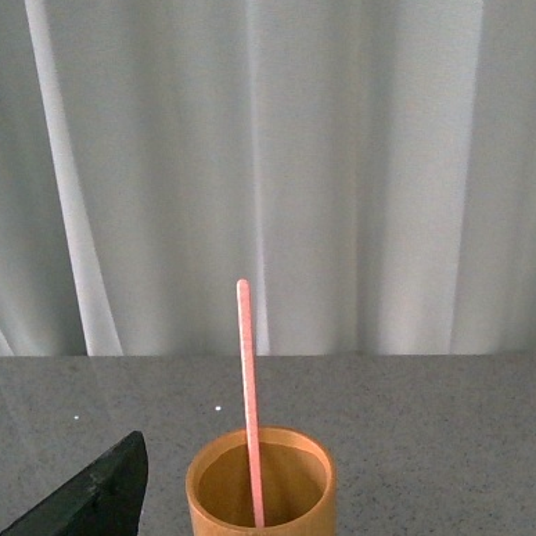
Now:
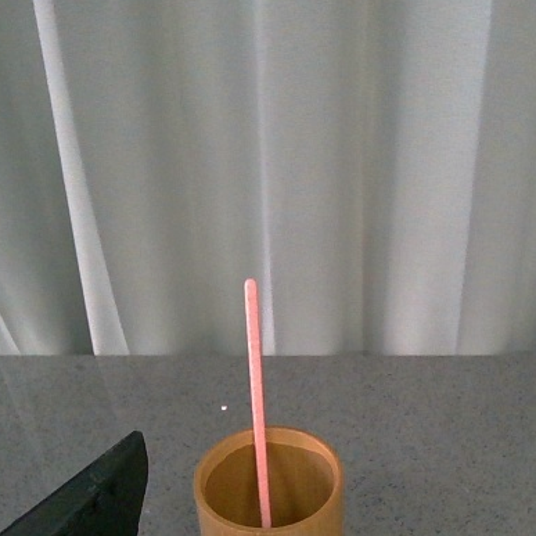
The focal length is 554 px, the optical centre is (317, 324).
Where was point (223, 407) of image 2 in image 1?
[217, 408]
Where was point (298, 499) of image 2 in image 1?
[291, 498]
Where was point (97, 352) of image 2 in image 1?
[91, 353]
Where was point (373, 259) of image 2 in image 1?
[366, 259]
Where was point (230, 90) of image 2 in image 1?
[223, 90]
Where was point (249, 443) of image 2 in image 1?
[242, 443]
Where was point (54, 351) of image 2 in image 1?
[48, 352]
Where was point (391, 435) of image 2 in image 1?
[385, 434]
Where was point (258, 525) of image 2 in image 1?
[251, 525]
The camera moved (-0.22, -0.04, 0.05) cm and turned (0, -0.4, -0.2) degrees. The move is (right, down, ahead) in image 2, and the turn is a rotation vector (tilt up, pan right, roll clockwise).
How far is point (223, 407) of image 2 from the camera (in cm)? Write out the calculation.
Same point in image 1: (217, 408)
Lens distortion: small
With the camera's turn undone = (217, 408) rotated by (0, 0.4, 0.2) degrees = (221, 408)
Shift in x = 221 - 223 = -2 px, too small to triangulate
Estimated depth ≈ 56.1 cm
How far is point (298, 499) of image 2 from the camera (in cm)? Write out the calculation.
Same point in image 1: (291, 498)
Lens distortion: small
With the camera's turn undone = (291, 498) rotated by (0, 0.4, 0.2) degrees = (294, 498)
Shift in x = 294 - 298 = -4 px, too small to triangulate
Estimated depth ≈ 34.9 cm
